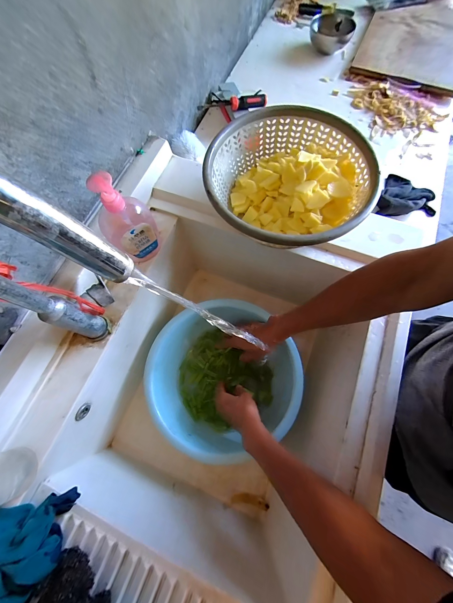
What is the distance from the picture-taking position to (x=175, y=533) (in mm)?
406

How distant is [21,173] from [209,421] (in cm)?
57.4

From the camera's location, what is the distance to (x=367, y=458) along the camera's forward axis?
369mm

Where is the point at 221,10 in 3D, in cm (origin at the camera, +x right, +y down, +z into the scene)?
(-1.4, -76.1, 62.0)

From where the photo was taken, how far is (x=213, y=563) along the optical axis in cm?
37.8

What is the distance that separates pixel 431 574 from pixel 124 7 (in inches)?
33.33

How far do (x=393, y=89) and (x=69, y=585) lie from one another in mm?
1329

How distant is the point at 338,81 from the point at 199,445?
1.125 meters

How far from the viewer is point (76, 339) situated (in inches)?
17.65

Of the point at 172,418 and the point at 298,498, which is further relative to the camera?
the point at 172,418

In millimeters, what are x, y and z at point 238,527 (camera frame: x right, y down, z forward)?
(24, 460, 483)

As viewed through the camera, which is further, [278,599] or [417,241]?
[417,241]

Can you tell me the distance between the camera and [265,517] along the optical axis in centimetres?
52.1

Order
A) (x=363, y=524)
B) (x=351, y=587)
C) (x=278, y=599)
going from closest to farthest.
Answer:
1. (x=351, y=587)
2. (x=363, y=524)
3. (x=278, y=599)

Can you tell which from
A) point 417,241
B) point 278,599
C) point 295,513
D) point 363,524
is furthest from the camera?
point 417,241

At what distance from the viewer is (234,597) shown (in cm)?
34.1

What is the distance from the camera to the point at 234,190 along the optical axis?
20.22 inches

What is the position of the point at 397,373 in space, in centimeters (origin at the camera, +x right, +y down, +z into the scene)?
(28.8, 12.2, 40.0)

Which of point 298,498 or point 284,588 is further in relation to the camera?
point 284,588

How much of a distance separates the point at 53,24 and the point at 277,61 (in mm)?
822

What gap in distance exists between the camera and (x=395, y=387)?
395 millimetres

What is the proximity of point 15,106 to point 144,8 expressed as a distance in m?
0.316

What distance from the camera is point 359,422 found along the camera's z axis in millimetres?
387
